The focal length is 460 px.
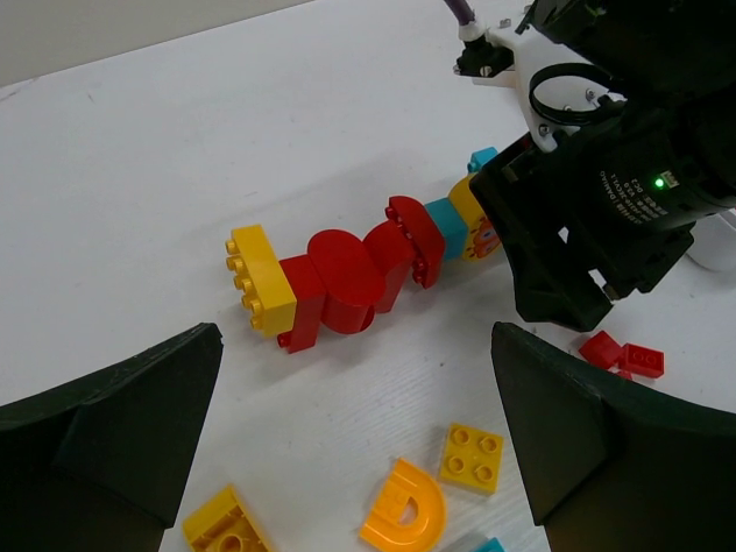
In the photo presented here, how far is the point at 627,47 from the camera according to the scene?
14.0 centimetres

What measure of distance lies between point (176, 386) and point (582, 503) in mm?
99

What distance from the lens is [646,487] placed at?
6.5cm

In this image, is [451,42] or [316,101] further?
[451,42]

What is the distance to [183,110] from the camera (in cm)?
45.5

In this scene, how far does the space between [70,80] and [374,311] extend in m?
0.429

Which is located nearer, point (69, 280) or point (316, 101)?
point (69, 280)

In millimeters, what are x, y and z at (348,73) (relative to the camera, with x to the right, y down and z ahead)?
(-20, -213, 481)

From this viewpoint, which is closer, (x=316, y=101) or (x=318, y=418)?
(x=318, y=418)

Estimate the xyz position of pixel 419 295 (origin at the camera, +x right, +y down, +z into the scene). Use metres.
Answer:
(0.038, 0.014, 0.334)

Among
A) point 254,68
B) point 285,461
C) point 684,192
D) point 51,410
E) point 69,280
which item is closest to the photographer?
point 51,410

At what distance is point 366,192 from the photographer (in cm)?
39.0

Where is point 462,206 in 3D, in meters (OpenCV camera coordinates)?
(0.065, -0.047, 0.313)

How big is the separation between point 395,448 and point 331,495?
0.046m

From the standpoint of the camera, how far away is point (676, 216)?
19.0 centimetres

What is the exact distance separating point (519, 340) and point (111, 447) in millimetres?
100

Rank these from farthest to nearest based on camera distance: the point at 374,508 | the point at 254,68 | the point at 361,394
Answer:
the point at 254,68 > the point at 361,394 > the point at 374,508

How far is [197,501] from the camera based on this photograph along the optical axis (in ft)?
0.857

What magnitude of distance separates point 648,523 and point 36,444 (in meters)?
0.095

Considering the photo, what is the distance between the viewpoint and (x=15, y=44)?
0.460m

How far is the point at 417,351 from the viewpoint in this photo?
1.018ft

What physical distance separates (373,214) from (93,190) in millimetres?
247

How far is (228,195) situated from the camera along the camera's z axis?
39.2cm
